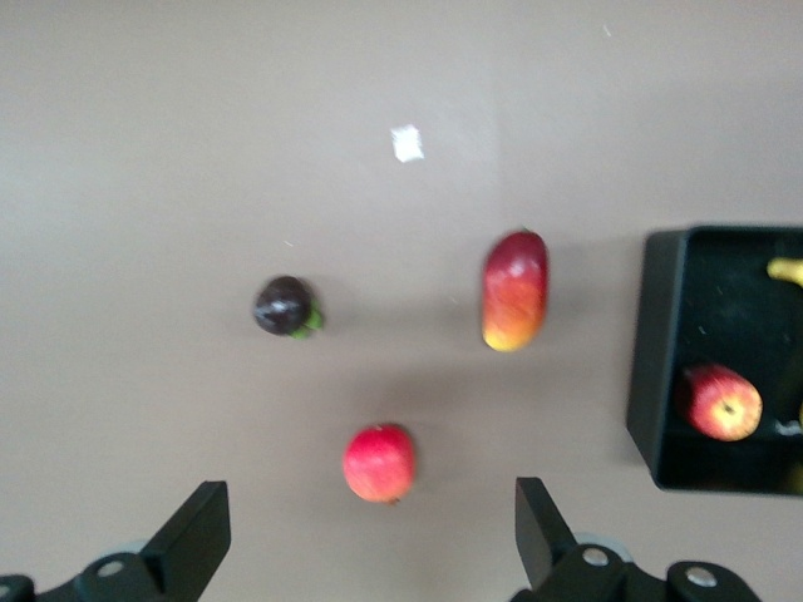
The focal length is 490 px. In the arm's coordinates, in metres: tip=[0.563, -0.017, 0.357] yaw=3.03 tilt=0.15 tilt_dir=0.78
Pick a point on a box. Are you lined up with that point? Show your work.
Box: pixel (654, 350)
Going straight down, the gripper lands at: (428, 294)
Error right in the image ≈ 0.216 m
Error up in the image ≈ -0.046 m
Image right, in the arm's axes = (cos(yaw), sin(yaw)) = (cos(3.03), sin(3.03)) = (-0.994, 0.111)
Image up, in the arm's axes = (-sin(yaw), cos(yaw)) = (-0.111, -0.994)
Move = error right · image right + error up · image up = 0.216 · (-0.994, 0.111) + (-0.046) · (-0.111, -0.994) = (-0.210, 0.070) m
Target = tip + move = (0.563, -0.017) + (-0.210, 0.070) = (0.353, 0.053) m
Distance to move = √((-0.210)² + 0.070²) = 0.221 m
Lined up (within 0.02 m)? 0.221 ≥ 0.02, so no
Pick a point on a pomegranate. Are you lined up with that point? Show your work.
Pomegranate: pixel (380, 460)
Going straight down, the gripper lands at: (428, 294)
Error right in the image ≈ -0.047 m
Error up in the image ≈ -0.157 m
Image right, in the arm's axes = (cos(yaw), sin(yaw)) = (cos(3.03), sin(3.03)) = (-0.994, 0.111)
Image up, in the arm's axes = (-sin(yaw), cos(yaw)) = (-0.111, -0.994)
Move = error right · image right + error up · image up = -0.047 · (-0.994, 0.111) + (-0.157) · (-0.111, -0.994) = (0.064, 0.151) m
Target = tip + move = (0.563, -0.017) + (0.064, 0.151) = (0.627, 0.134) m
Distance to move = √(0.064² + 0.151²) = 0.164 m
Lined up (within 0.02 m)? 0.164 ≥ 0.02, so no
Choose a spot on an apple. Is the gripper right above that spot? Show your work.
Apple: pixel (719, 400)
Going straight down, the gripper lands at: (428, 294)
Error right in the image ≈ 0.276 m
Error up in the image ≈ -0.093 m
Image right, in the arm's axes = (cos(yaw), sin(yaw)) = (cos(3.03), sin(3.03)) = (-0.994, 0.111)
Image up, in the arm's axes = (-sin(yaw), cos(yaw)) = (-0.111, -0.994)
Move = error right · image right + error up · image up = 0.276 · (-0.994, 0.111) + (-0.093) · (-0.111, -0.994) = (-0.264, 0.123) m
Target = tip + move = (0.563, -0.017) + (-0.264, 0.123) = (0.299, 0.106) m
Distance to move = √((-0.264)² + 0.123²) = 0.291 m
Lined up (within 0.02 m)? 0.291 ≥ 0.02, so no
